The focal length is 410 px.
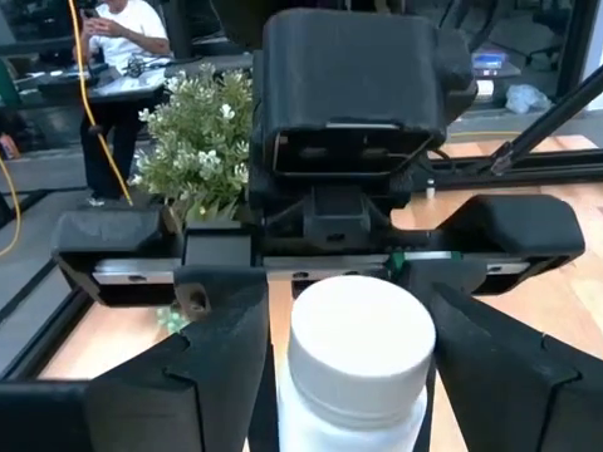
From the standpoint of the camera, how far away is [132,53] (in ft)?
7.652

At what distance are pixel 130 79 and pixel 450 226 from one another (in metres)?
1.981

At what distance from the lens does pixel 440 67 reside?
111 millimetres

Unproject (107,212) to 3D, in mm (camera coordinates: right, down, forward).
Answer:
(-63, -4, 134)

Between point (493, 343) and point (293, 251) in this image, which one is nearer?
point (493, 343)

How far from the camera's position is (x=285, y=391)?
10.0cm

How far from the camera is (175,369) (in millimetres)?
62

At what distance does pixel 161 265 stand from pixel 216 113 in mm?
292

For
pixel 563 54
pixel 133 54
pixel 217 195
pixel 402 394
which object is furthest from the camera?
pixel 563 54

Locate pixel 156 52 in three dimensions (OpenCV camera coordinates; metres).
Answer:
(-0.825, -0.992, 2.345)

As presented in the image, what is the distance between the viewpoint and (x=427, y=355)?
9.0 cm

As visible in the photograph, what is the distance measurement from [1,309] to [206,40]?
167.2 cm

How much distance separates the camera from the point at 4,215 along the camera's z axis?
2610mm

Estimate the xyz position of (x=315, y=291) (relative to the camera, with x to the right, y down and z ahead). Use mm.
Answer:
(4, 17, 103)

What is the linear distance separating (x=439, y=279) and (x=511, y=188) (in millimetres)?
510

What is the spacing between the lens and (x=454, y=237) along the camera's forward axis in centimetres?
16.4

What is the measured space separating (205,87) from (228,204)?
0.120 metres

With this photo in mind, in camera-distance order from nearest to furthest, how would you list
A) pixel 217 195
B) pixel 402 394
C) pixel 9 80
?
pixel 402 394 < pixel 217 195 < pixel 9 80

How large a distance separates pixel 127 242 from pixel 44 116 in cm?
391.4

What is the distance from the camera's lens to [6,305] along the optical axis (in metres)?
1.872

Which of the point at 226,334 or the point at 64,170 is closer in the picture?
the point at 226,334

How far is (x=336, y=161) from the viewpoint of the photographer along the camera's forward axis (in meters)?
0.126

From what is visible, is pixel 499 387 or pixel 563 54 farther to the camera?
pixel 563 54
